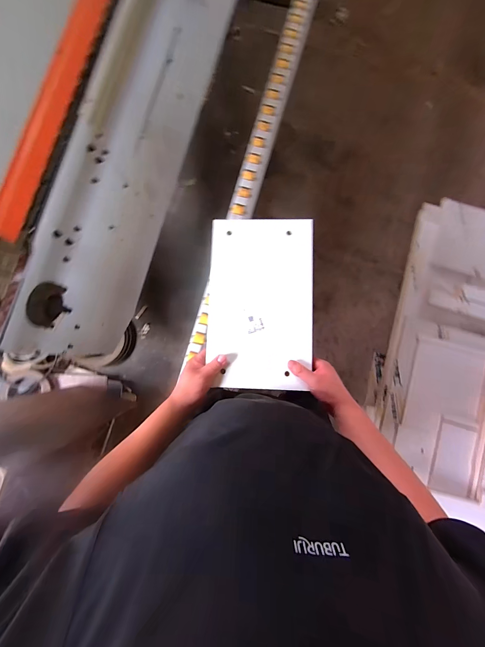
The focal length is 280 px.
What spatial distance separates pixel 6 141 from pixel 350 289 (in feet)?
5.462

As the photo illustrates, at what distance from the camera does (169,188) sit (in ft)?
5.002

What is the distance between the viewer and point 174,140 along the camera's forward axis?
1399mm

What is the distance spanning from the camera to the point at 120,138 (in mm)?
958

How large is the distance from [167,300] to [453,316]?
1.327m

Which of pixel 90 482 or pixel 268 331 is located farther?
pixel 268 331

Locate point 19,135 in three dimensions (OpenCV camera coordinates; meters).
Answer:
(-0.485, -0.409, 0.602)

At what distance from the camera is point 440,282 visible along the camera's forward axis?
41.41 inches

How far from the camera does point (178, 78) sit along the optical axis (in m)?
1.266

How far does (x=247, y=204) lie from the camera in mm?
738

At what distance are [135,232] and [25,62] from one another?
694 millimetres

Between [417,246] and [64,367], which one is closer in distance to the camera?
[417,246]

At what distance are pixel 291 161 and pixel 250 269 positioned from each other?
4.802 ft

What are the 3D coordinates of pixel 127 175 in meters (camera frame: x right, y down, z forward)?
(-0.441, -0.565, 1.059)

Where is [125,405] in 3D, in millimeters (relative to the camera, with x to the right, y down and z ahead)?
(-625, 437, 1482)

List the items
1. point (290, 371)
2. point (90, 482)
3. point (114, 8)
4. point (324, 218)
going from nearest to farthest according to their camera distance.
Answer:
point (90, 482), point (290, 371), point (114, 8), point (324, 218)

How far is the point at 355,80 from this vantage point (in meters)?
1.926

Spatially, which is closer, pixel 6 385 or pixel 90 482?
pixel 90 482

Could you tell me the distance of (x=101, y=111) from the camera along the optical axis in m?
0.846

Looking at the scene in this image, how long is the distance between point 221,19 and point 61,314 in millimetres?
1865

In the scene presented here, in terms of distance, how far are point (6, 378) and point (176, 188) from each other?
1399 mm

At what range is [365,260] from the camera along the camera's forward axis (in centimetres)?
169.2

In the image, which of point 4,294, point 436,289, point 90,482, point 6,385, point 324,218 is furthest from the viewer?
point 324,218
